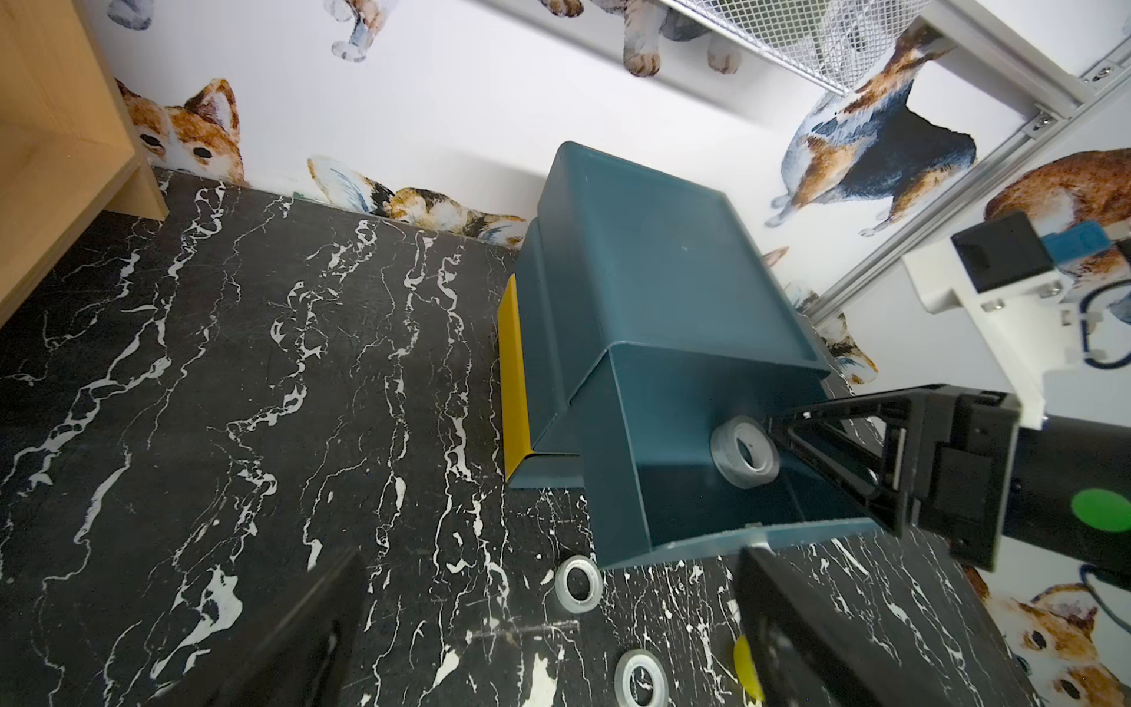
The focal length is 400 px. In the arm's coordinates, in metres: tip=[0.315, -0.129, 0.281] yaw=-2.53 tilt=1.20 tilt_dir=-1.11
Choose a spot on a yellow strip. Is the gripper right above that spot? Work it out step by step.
Yellow strip: pixel (516, 418)
Spot straight below the gripper: (415, 657)
Offset right in the image ≈ 0.047 m
Offset up in the image ≈ 0.165 m
Image right, in the arm's axes = (cos(yaw), sin(yaw)) = (cos(-2.53), sin(-2.53)) = (-0.819, -0.574)
Image up, in the arm's axes = (-sin(yaw), cos(yaw)) = (0.574, -0.819)
Move = offset right × image right + offset up × image up = 0.047 × (-0.819, -0.574) + 0.165 × (0.574, -0.819) = (0.056, -0.162) m
New position = tip + move = (0.315, -0.129) + (0.056, -0.162) = (0.371, -0.291) m
Distance to move = √(0.056² + (-0.162)²) = 0.171 m
Lined up (within 0.02 m)? 0.171 ≥ 0.02, so no
